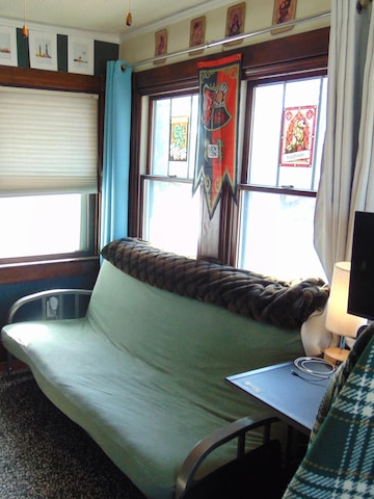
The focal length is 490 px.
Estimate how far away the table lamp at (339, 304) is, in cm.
184.6
